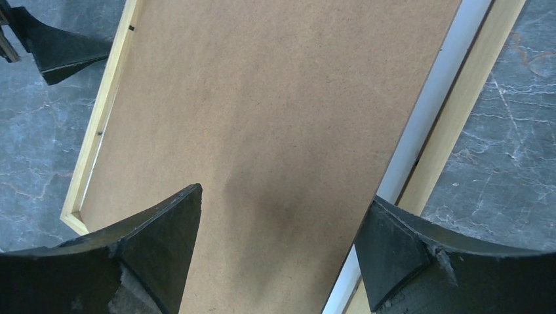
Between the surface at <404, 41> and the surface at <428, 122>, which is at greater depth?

The surface at <428, 122>.

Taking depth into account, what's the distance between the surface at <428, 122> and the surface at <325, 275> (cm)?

14 cm.

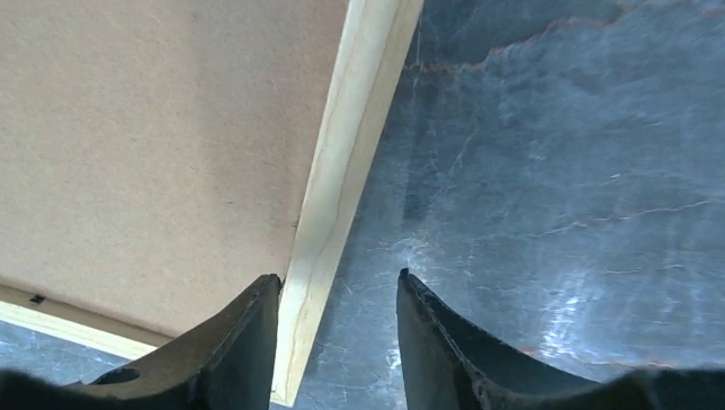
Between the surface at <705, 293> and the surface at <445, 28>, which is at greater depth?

The surface at <705, 293>.

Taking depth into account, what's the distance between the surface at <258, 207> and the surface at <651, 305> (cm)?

13 cm.

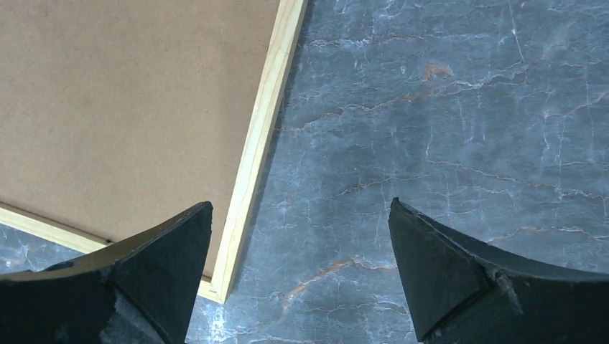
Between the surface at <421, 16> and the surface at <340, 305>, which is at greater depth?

The surface at <340, 305>.

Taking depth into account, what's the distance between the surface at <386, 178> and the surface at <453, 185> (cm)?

5 cm.

